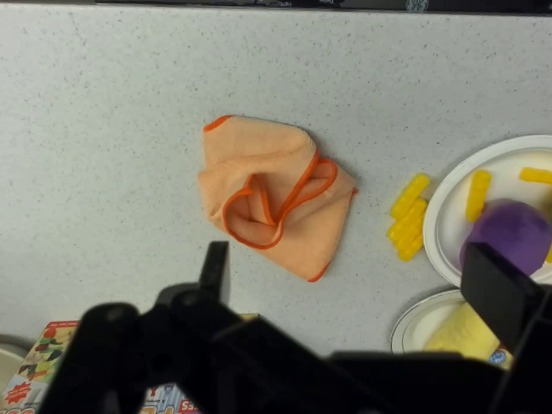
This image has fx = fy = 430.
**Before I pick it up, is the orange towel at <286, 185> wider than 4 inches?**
Yes.

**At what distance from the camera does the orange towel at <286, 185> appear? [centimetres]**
Depth: 41.4 centimetres.

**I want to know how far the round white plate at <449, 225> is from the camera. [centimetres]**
Approximately 44.4 centimetres.

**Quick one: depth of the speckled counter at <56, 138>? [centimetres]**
44.2 centimetres or so.

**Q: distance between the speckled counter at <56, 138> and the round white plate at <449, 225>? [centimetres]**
Best guess: 41.2 centimetres.

